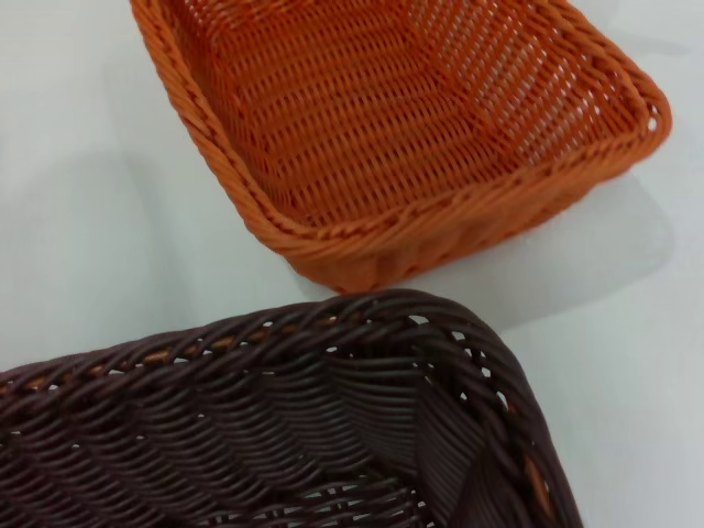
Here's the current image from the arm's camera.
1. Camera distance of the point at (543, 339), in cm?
31.7 centimeters from the camera.
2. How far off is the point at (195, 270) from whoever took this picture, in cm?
33.9 centimeters from the camera.
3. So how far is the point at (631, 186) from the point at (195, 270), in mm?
Just about 240 millimeters.
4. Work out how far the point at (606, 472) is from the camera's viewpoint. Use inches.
Roughly 11.1 inches from the viewpoint.
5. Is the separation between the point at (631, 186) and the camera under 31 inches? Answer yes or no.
Yes
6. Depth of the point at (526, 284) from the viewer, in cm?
Roughly 33.4 centimeters.
